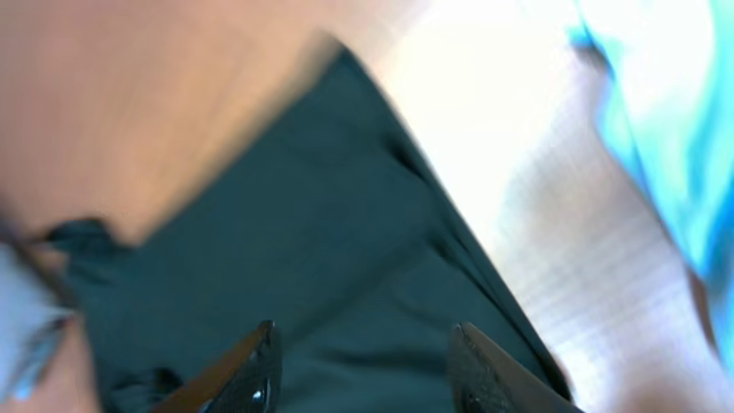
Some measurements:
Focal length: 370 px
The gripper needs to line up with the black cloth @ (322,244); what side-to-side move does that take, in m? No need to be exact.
0.04 to the left

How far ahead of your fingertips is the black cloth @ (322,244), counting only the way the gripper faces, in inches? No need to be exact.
8

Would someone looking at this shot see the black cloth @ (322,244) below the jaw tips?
no

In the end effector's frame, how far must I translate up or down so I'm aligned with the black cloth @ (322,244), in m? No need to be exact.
0.09 down

